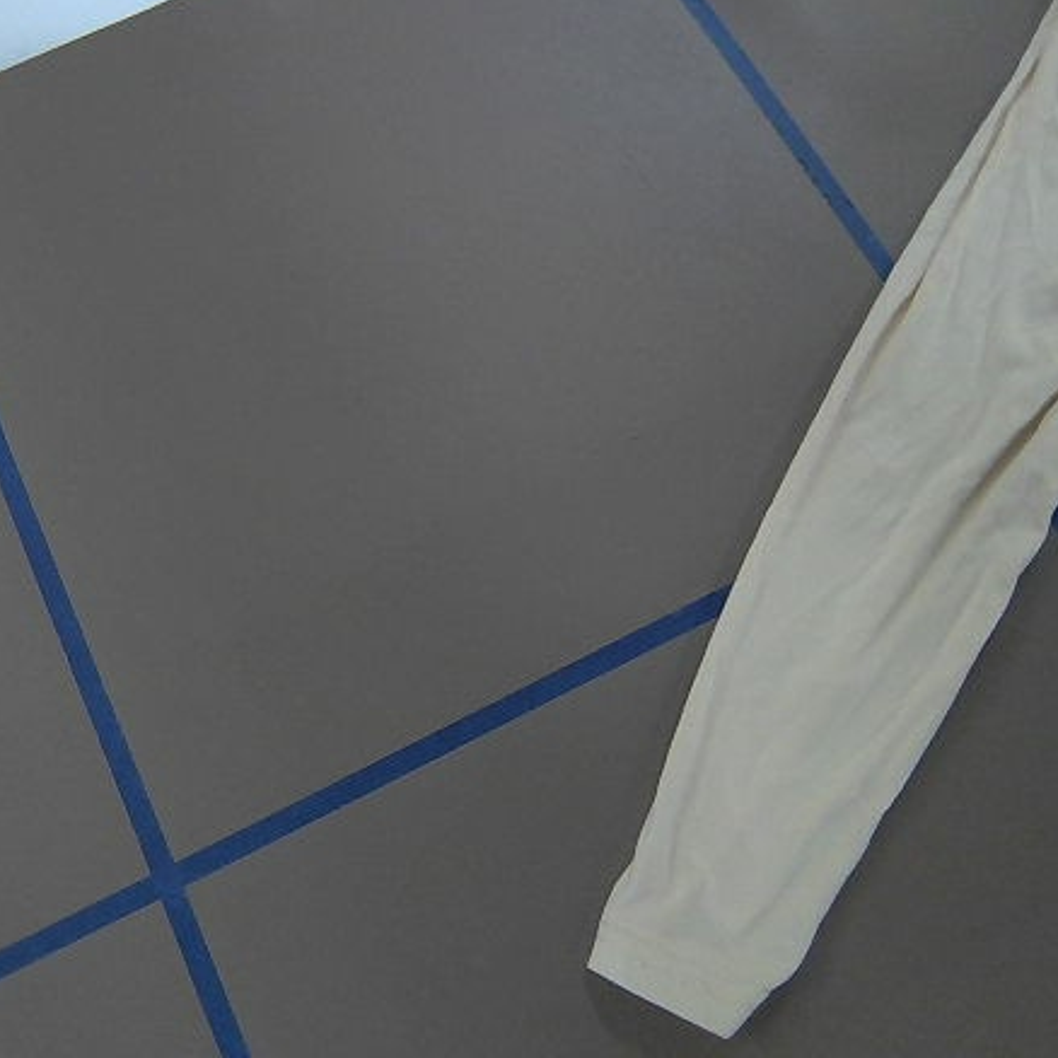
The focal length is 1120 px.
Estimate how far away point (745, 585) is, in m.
0.474
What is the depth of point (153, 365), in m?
0.522
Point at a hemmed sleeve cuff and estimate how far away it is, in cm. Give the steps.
Pixel: (713, 1003)
Edge pixels: (592, 950), (748, 1015)
Apparent size = √((748 − 592)² + (1015 − 950)²) = 169 px
Real size ≈ 6.1 cm
Depth = focal length × real size ÷ apparent size = 1120 × 6.1 ÷ 169 = 40.4 cm
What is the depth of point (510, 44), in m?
0.567
